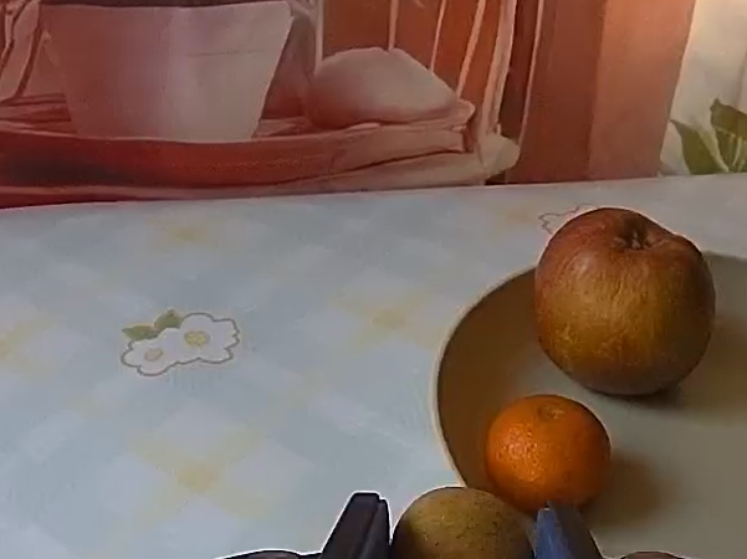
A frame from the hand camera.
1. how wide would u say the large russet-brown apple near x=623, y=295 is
2.6 in
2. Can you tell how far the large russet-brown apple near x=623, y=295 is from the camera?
11.8 in
